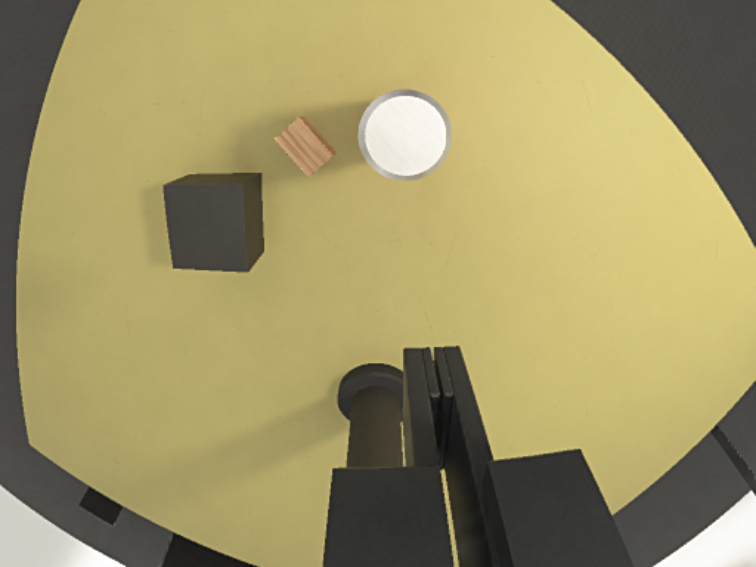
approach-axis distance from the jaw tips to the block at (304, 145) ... 10.2 in
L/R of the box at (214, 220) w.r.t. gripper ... Left
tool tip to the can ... 6.2 in
